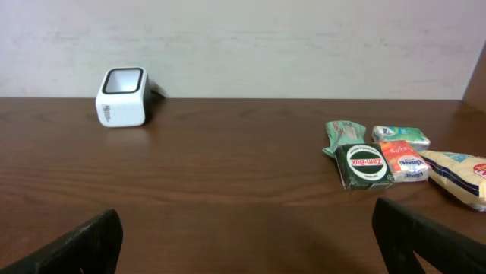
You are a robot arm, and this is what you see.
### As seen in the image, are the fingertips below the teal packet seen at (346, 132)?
yes

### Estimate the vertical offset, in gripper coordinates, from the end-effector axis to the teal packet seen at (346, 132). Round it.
down: 4 in

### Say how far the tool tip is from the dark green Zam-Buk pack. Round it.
about 12 in

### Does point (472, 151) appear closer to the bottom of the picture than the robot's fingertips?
no

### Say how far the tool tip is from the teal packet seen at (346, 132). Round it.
about 15 in

